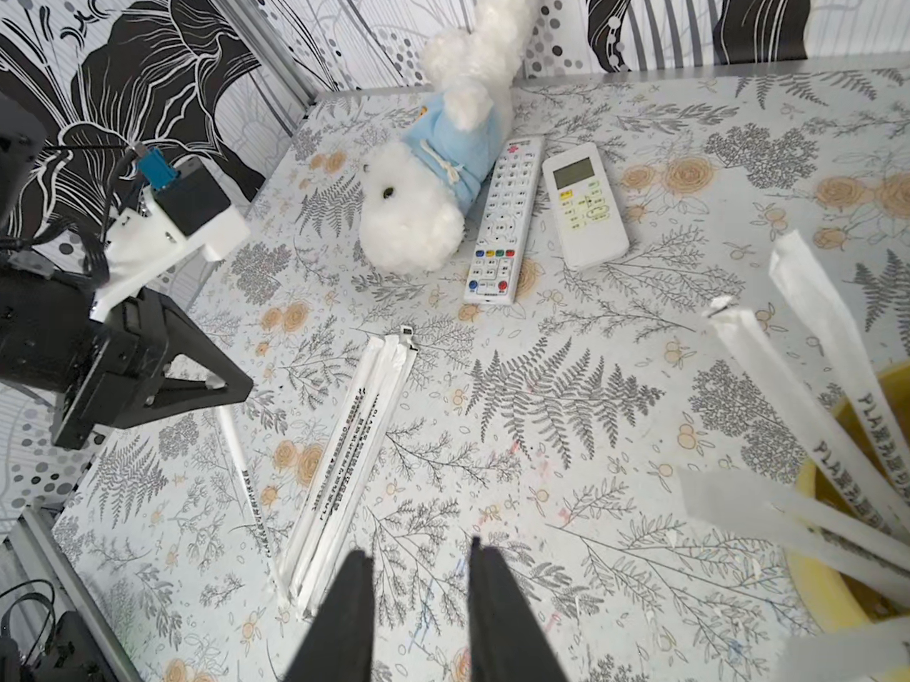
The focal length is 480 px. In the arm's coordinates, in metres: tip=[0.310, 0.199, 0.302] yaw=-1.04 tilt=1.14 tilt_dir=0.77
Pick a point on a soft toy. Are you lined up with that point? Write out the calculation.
Soft toy: pixel (425, 173)
Going straight down, the gripper lands at: (626, 642)
Offset right in the image ≈ -0.090 m
Offset up in the image ≈ 0.343 m
Image right, in the arm's axes = (cos(yaw), sin(yaw)) = (cos(-1.04), sin(-1.04)) = (0.506, -0.862)
Image up, in the arm's axes = (-sin(yaw), cos(yaw)) = (0.862, 0.506)
Move = offset right · image right + offset up · image up = -0.090 · (0.506, -0.862) + 0.343 · (0.862, 0.506) = (0.250, 0.251) m
Target = tip + move = (0.310, 0.199) + (0.250, 0.251) = (0.560, 0.450) m
Length of the move = √(0.250² + 0.251²) = 0.354 m
Lined up (within 0.02 m)? 0.354 ≥ 0.02, so no
